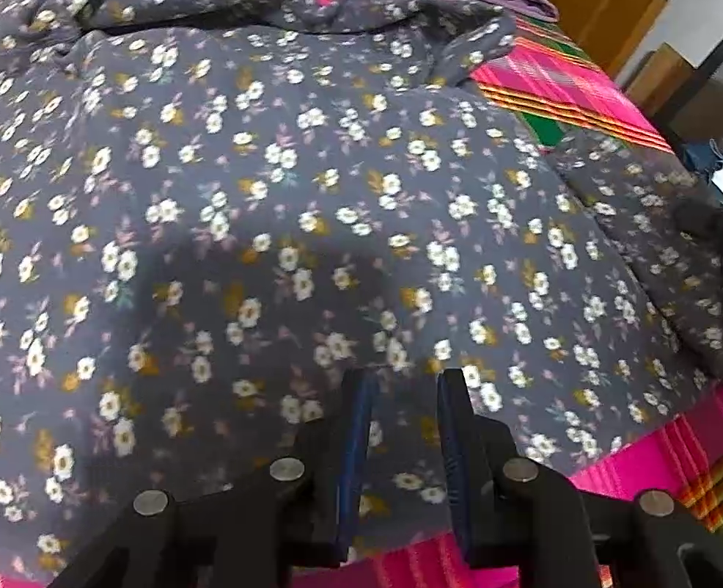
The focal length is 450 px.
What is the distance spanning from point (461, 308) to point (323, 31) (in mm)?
198

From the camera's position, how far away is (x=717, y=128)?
26.51 inches

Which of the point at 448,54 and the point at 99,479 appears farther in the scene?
the point at 448,54

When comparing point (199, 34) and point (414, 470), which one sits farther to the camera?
point (199, 34)

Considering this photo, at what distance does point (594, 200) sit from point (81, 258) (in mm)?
226

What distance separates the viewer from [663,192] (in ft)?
0.63

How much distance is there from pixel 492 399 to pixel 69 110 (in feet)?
0.68

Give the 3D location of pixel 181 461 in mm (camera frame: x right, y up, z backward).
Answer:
(-49, -45, -109)

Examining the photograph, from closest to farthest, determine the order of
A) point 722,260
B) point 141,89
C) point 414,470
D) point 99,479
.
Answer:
1. point 99,479
2. point 414,470
3. point 141,89
4. point 722,260

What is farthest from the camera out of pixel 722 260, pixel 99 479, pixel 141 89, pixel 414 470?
pixel 722 260

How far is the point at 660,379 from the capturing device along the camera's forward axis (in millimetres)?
167

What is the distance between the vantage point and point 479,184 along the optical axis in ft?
0.58

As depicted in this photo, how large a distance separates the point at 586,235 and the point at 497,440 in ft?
0.46

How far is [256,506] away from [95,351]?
79 mm

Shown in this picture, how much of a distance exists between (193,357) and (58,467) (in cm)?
5.4

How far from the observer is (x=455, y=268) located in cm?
15.9

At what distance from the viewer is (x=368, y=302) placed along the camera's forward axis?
0.15 m

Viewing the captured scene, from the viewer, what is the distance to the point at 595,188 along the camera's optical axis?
20.3 centimetres

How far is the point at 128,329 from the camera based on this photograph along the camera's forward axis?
121 mm

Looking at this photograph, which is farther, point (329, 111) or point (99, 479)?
point (329, 111)

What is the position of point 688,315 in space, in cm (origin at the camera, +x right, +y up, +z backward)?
(16.0, -1.3, -17.9)

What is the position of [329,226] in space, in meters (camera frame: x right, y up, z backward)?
(-0.011, 0.023, -0.155)

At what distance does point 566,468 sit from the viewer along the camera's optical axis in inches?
5.25
